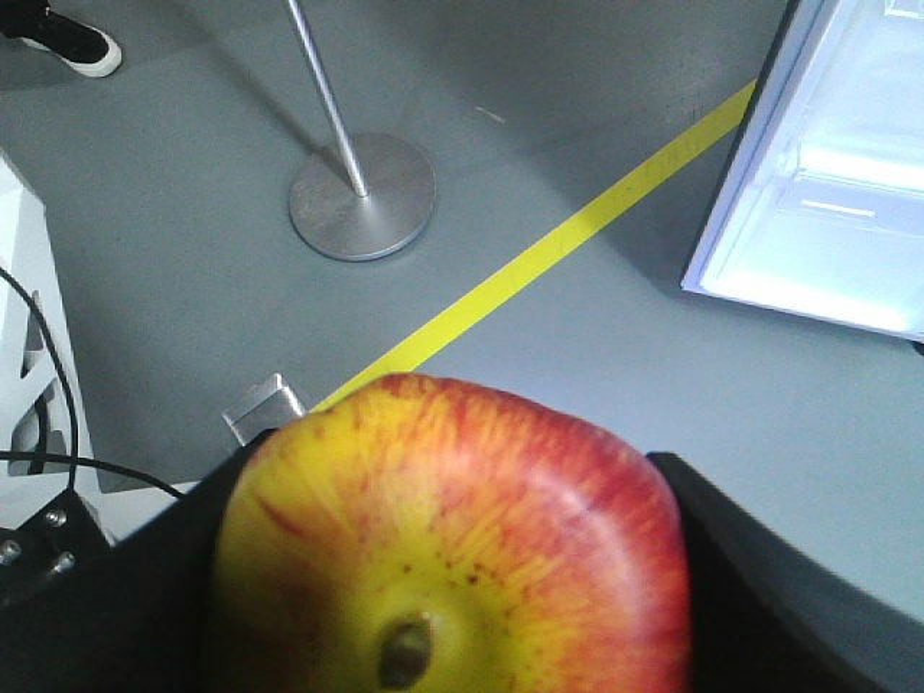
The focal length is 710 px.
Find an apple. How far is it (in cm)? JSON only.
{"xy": [438, 534], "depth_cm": 8.7}
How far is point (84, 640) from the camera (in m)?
0.07
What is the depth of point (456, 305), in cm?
126.1
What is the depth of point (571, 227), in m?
1.31
